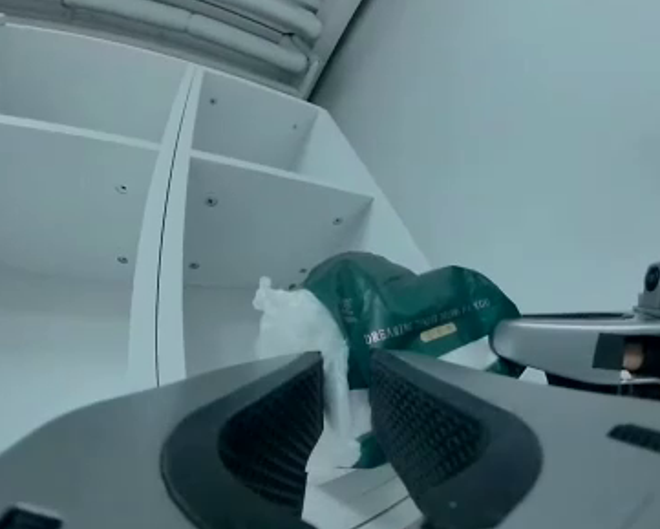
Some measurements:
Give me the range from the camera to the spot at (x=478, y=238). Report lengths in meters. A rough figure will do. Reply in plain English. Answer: 0.59m from the camera.
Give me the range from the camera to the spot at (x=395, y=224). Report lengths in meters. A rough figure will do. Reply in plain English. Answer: 0.36m from the camera.
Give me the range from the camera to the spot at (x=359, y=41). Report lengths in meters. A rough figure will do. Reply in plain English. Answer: 0.96m from the camera.
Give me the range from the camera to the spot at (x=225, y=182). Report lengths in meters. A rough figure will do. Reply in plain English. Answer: 0.29m from the camera.
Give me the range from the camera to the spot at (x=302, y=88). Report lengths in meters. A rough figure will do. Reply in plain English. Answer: 1.03m from the camera.
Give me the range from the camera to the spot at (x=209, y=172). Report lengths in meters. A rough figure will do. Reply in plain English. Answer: 0.27m from the camera.
